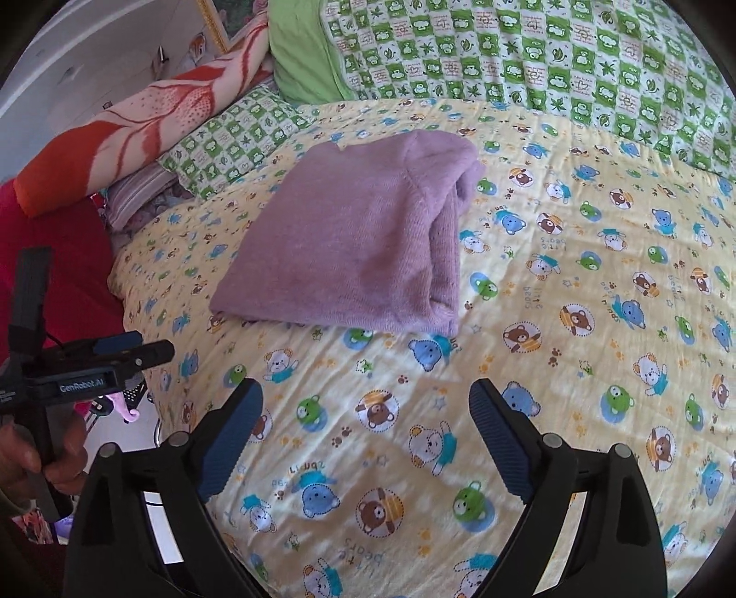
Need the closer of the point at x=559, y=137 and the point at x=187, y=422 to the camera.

The point at x=187, y=422.

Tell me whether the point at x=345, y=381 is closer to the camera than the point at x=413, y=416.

No.

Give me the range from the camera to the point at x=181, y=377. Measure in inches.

11.4 inches.

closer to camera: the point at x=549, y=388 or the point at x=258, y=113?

The point at x=549, y=388.

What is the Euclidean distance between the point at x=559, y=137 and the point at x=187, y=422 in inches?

24.8 inches.

